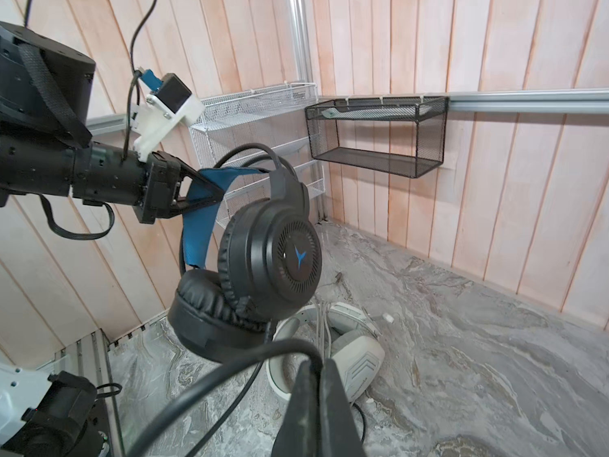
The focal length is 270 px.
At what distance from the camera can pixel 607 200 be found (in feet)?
1.429

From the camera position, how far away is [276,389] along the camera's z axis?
45.2 cm

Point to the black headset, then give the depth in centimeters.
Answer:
(270, 255), 21.3 centimeters

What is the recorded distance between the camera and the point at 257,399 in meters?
0.491

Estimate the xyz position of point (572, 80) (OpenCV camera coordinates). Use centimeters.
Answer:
(43.5, -22.4, 41.6)

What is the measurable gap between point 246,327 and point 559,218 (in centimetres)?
60.1

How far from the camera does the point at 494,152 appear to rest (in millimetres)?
541

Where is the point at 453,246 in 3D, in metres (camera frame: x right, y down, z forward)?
(0.384, 0.044, 0.686)

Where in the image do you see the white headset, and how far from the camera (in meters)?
(356, 360), 0.413 meters

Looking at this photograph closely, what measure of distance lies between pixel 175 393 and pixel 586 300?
79.8 centimetres

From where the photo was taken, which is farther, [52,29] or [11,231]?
[11,231]

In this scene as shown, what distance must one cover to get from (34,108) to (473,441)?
613mm

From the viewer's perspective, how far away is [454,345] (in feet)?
1.660

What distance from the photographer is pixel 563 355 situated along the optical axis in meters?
0.456

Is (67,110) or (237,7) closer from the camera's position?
(67,110)

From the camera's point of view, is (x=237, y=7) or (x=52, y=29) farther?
(x=237, y=7)

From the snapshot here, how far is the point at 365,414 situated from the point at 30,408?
45.1 cm

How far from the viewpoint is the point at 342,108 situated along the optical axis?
2.088 ft

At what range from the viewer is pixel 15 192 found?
0.839 ft
